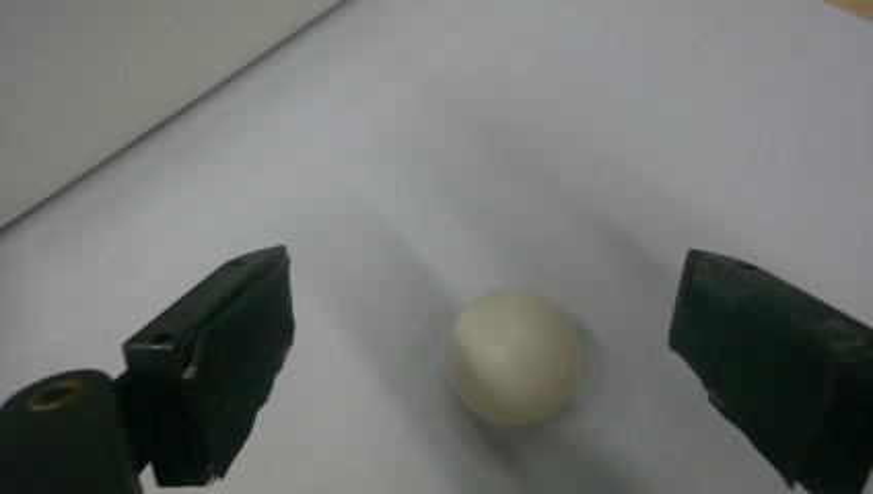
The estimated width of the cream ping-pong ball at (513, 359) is 0.037 m.
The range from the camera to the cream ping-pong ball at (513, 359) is 0.119 m.
